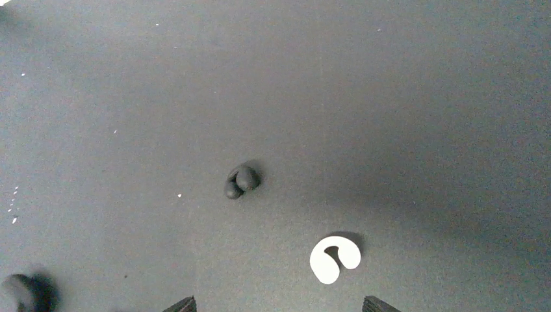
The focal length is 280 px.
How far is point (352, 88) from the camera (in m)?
0.190
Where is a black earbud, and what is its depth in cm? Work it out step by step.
Position in the image: (243, 179)
Edge pixels: (224, 191), (254, 171)
Size in pixels = √((254 - 224)² + (191 - 171)²) = 36 px
Real size ≈ 2.6 cm
Depth = focal length · real size / size in pixels = 280 · 2.6 / 36 = 20.2 cm
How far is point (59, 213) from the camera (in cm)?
29.1
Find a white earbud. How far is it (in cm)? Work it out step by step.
Position in the image: (324, 266)
Edge pixels: (313, 270), (354, 243)
Size in pixels = √((354 - 313)² + (270 - 243)²) = 49 px
Real size ≈ 2.8 cm
Depth = focal length · real size / size in pixels = 280 · 2.8 / 49 = 16.0 cm
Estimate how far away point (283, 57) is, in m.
0.220
